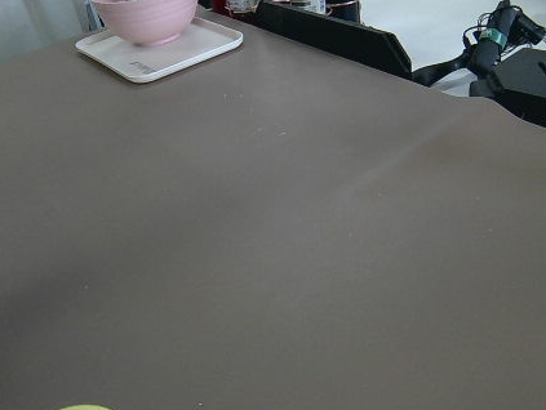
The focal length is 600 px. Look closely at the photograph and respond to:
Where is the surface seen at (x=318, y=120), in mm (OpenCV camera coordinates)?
(58, -108, 767)

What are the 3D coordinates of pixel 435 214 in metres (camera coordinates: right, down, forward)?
(0.154, 0.009, 0.566)

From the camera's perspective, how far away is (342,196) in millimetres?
618

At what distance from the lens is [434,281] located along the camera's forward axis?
49.3cm

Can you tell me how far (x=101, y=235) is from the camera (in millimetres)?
630

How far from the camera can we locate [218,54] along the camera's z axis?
3.356ft

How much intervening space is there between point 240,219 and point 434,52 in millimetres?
682

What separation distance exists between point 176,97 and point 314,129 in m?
0.261

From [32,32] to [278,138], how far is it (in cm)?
129.4

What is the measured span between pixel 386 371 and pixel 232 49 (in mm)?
739

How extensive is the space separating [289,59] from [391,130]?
30.2 centimetres

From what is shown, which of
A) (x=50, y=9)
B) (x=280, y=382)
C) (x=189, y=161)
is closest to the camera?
(x=280, y=382)

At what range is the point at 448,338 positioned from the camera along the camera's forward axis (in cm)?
44.1

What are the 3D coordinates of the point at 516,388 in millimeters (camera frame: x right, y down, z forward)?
(165, 124, 396)

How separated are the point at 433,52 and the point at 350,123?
1.538 feet

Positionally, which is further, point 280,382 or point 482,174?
point 482,174

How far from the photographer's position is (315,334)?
465 mm

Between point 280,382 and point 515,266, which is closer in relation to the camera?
point 280,382

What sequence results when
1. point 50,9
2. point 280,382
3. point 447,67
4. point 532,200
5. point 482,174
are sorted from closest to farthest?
point 280,382 → point 532,200 → point 482,174 → point 447,67 → point 50,9

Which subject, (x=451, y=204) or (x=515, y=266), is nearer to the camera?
(x=515, y=266)

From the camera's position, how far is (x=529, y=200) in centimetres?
56.1

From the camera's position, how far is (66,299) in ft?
1.809

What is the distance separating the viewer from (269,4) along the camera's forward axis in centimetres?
107.6
